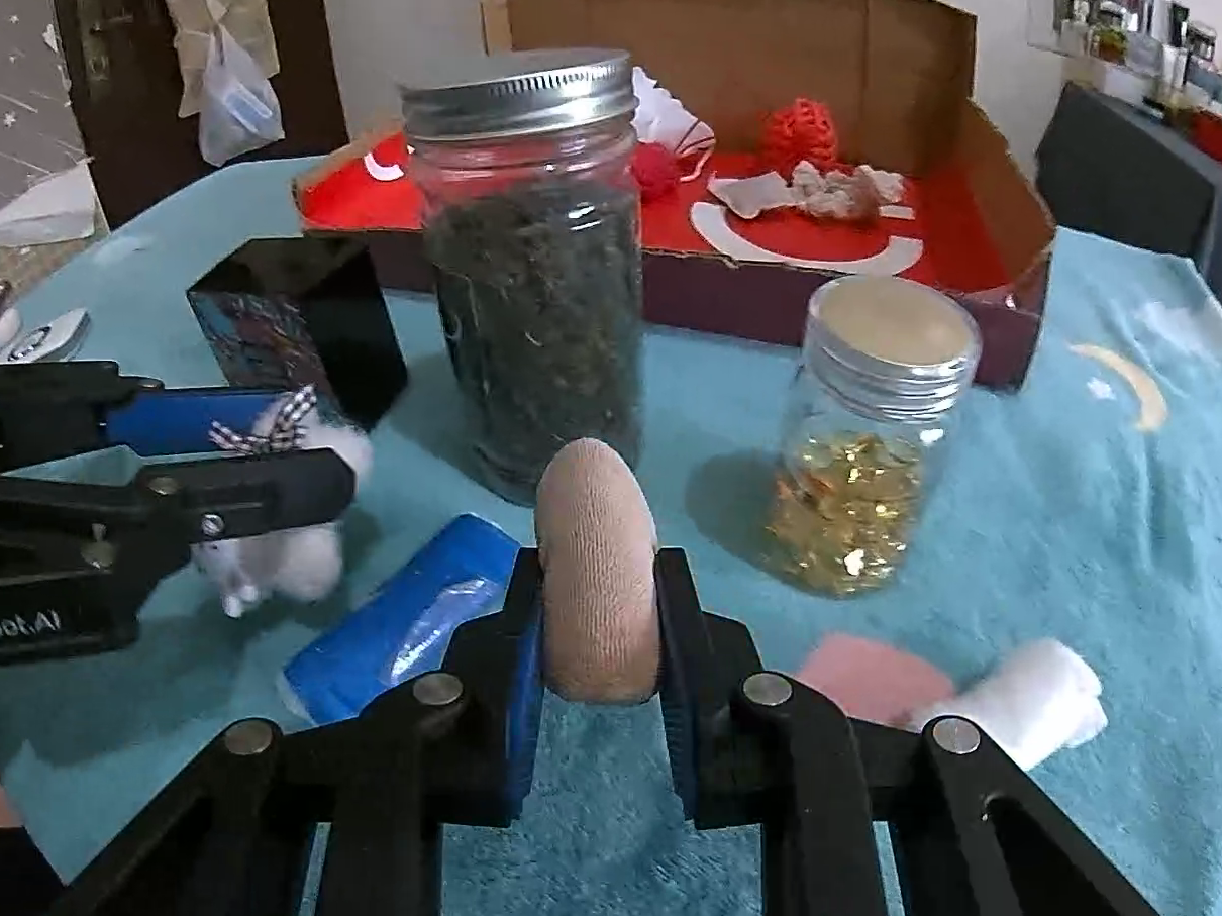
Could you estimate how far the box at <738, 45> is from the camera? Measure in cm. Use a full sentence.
In this image, the depth of the box at <738, 45> is roughly 39.0 cm.
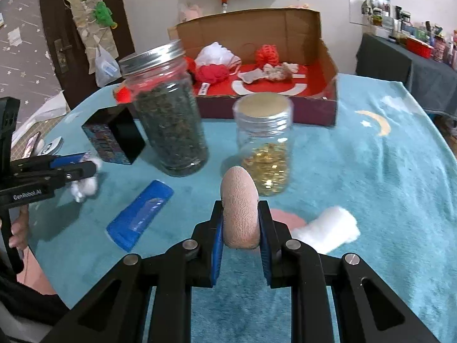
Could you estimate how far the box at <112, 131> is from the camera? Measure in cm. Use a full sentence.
In this image, the depth of the box at <112, 131> is roughly 18.7 cm.
